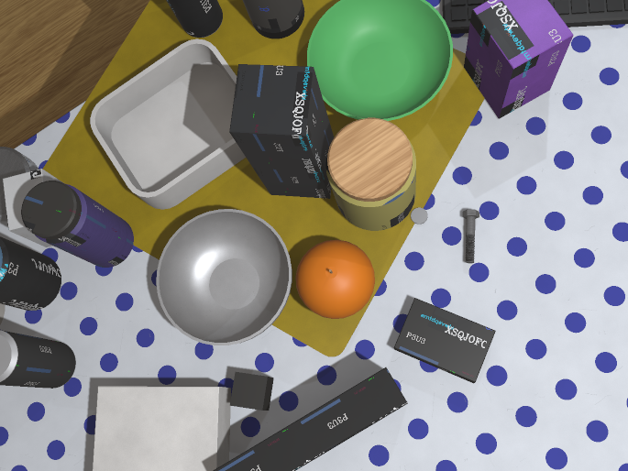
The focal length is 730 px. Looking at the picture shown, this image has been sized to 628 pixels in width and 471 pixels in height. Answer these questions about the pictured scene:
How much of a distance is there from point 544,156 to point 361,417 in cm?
35.8

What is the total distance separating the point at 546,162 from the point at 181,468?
0.51 m

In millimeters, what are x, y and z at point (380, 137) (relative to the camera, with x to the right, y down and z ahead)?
(64, -95, 709)

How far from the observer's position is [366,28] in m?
0.86

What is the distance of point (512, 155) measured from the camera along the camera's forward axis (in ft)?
2.67

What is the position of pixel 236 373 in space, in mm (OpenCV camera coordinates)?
(-82, 145, 763)

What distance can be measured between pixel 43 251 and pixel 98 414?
0.22m

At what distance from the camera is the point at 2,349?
0.70 meters

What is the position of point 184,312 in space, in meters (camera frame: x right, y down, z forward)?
(-0.142, 0.085, 0.796)

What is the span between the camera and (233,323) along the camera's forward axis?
80.1 centimetres

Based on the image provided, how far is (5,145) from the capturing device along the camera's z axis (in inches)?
68.65

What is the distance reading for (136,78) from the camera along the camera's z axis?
84.3 cm

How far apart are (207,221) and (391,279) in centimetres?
21.2

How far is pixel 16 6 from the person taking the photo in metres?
1.83

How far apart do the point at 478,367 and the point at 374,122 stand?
10.64 inches

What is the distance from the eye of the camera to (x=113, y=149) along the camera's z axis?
2.776ft

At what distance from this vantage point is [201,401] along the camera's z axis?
74.3 cm
